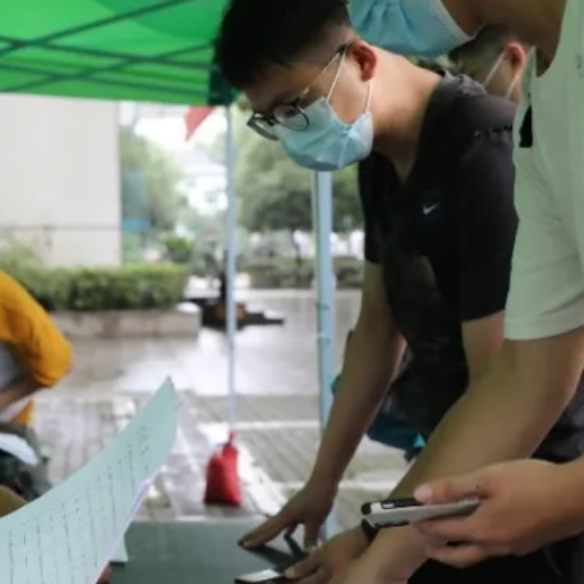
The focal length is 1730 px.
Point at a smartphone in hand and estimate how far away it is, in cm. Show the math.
Location: (412, 511)
Endpoints: (363, 514), (482, 502)
Size in the image = sqrt((482 - 363)^2 + (514 - 502)^2) = 120 px
Actual size: about 9.4 cm
Depth = focal length * actual size / size in the image = 1730 * 9.4 / 120 = 135.5 cm
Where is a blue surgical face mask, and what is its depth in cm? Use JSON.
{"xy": [401, 3], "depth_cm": 151.4}
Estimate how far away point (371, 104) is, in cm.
202.0
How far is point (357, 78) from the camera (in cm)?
202.4
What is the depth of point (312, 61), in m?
2.029
